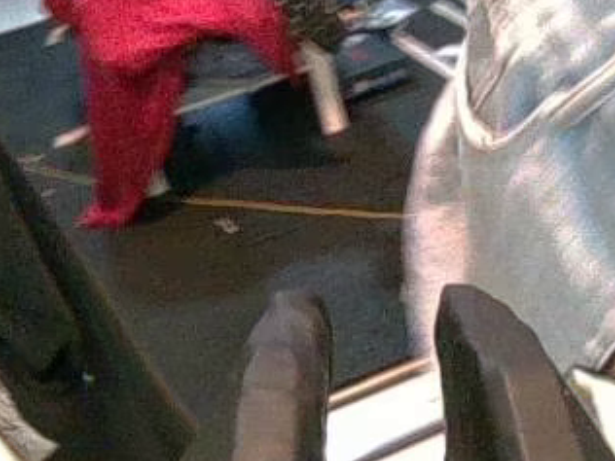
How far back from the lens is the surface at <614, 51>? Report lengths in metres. about 0.234 m
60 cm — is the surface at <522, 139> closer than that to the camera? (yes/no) yes
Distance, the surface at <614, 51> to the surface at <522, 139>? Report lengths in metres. about 0.058 m
